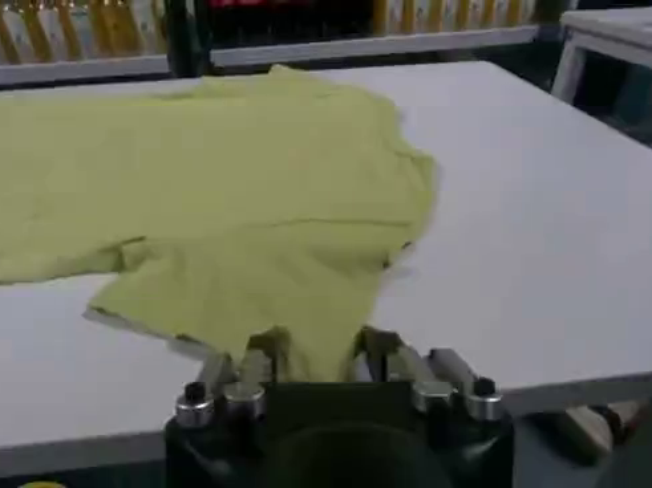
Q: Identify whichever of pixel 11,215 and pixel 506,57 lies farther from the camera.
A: It's pixel 506,57.
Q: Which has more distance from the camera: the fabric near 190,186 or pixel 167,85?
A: Pixel 167,85 is the more distant one.
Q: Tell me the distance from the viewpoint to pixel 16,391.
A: Pixel 16,391 sits about 21cm away.
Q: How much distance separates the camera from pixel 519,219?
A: Close to 33cm.
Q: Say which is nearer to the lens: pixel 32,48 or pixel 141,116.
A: Pixel 141,116 is in front.
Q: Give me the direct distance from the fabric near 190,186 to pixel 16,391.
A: 21cm
